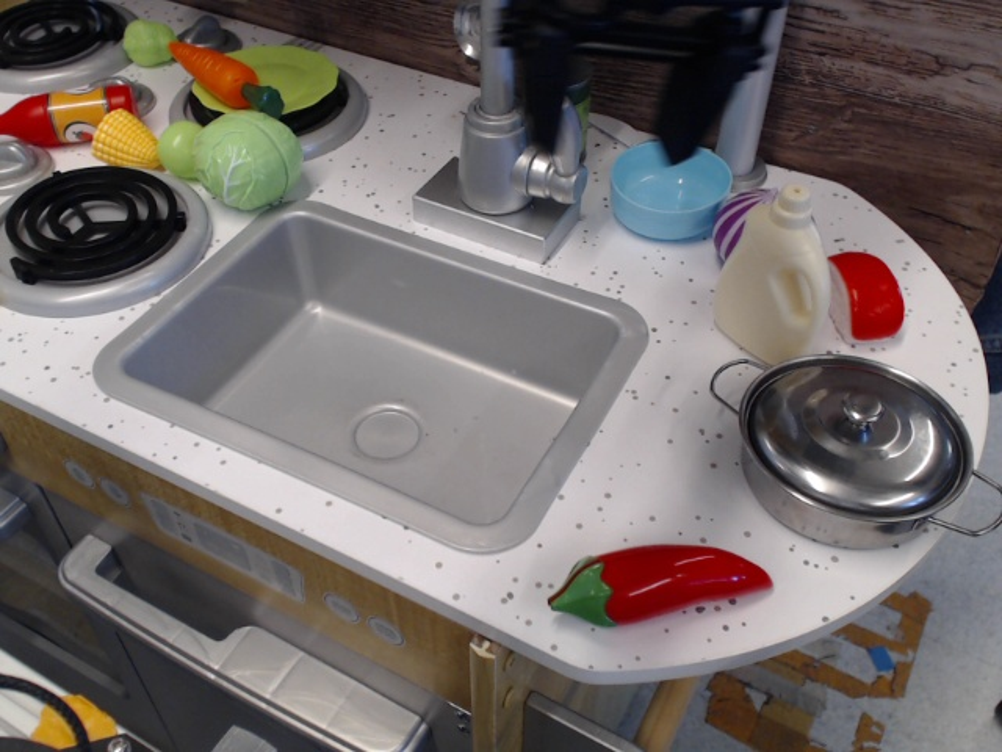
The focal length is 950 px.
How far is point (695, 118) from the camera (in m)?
0.36
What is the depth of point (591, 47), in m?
0.34
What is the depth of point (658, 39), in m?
0.34
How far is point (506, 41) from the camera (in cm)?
33.8
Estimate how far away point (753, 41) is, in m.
0.35
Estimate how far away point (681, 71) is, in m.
0.37
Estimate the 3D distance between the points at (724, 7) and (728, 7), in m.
0.002
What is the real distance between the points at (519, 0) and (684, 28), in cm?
6.5
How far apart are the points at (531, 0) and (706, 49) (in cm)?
6.6
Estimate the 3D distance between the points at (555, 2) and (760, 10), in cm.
7.3
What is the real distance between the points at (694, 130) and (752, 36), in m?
0.04
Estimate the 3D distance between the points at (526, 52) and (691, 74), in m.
0.07
